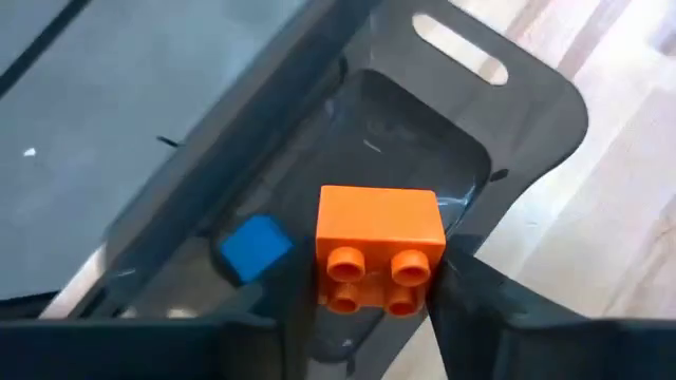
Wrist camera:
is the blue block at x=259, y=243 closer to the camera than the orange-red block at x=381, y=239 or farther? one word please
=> Farther.
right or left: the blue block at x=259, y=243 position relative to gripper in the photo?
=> Left.
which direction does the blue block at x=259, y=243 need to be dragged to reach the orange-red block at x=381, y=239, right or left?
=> Right.
